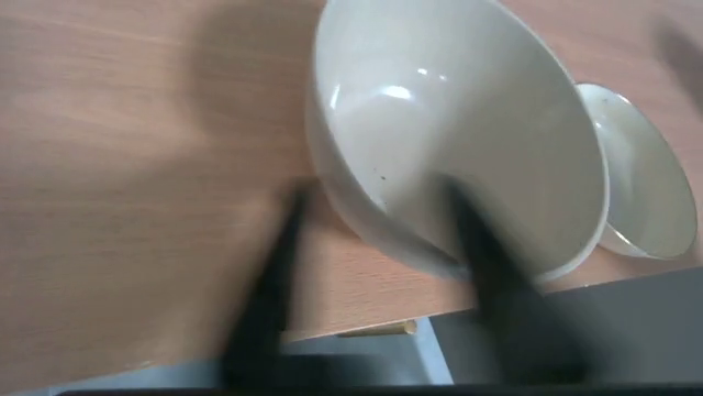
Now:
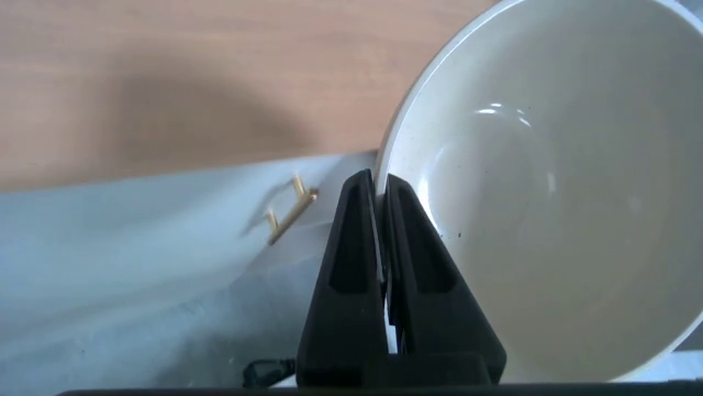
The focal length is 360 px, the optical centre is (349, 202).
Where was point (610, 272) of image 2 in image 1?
out of view
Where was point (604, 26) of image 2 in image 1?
out of view
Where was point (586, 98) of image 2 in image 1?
out of view
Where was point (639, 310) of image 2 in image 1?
out of view
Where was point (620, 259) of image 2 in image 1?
out of view
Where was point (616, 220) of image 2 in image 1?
out of view
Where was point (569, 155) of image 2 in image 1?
out of view
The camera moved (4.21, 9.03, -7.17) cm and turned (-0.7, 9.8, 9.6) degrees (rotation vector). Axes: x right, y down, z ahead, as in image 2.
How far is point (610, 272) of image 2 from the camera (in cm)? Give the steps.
In image 1: out of view, so can't triangulate
Depth: about 16.4 cm
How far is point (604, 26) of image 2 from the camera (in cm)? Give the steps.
In image 1: out of view, so can't triangulate
Depth: about 13.6 cm
